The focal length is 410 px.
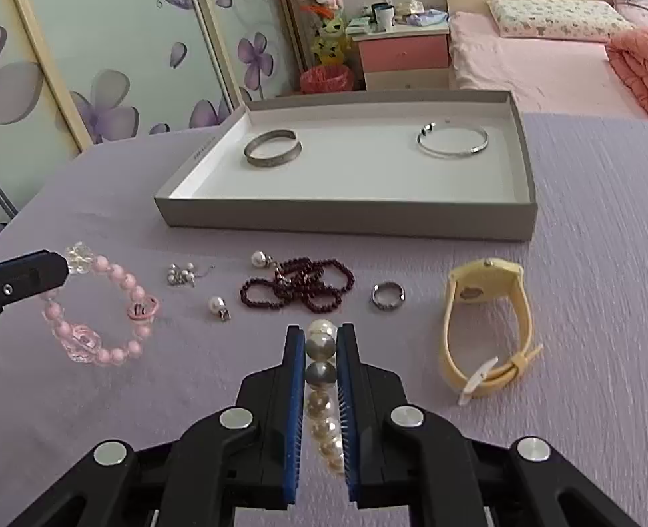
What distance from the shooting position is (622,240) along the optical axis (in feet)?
0.822

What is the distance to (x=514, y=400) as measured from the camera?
19.7 cm

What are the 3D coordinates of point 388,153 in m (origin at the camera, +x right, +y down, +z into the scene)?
(0.064, -0.107, 0.390)

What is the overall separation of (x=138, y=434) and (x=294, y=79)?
225.3cm

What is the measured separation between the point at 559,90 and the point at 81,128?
1.370 m

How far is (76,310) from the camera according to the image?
321 millimetres

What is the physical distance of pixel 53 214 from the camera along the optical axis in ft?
1.550

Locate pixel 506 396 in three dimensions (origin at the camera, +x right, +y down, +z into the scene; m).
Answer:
(0.099, 0.073, 0.200)

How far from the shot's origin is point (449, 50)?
1663 millimetres

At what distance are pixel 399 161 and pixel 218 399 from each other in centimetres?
26.5

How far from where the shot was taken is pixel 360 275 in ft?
0.941

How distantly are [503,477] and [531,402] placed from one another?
153mm

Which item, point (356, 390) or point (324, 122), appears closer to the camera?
point (356, 390)

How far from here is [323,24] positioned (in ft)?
6.174

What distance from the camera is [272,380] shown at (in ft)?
0.308

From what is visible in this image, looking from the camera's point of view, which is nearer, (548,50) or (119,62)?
(119,62)

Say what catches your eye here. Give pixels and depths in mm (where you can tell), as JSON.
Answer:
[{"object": "dark red bead strand", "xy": [299, 284]}, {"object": "pink nightstand", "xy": [405, 52], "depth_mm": 1758}, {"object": "yellow watch", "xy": [485, 329], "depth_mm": 233}, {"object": "small metal ring", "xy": [387, 296]}, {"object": "shallow grey tray", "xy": [355, 219], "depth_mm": 302}, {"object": "bed", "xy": [555, 69], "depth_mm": 1151}]

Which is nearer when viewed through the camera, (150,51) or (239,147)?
(239,147)
